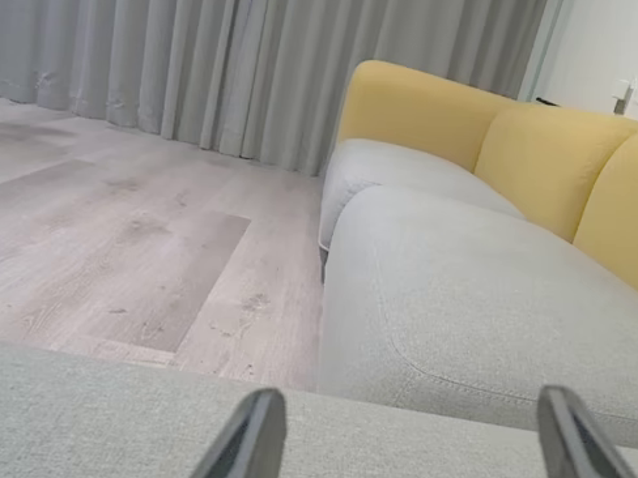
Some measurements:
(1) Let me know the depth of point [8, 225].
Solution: 1.756 metres
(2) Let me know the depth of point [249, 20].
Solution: 3.615 metres
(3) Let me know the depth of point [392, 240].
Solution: 1.032 metres
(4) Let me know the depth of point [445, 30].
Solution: 3.606 metres
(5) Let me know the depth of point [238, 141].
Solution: 3.737 metres
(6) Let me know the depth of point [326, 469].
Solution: 0.319 metres
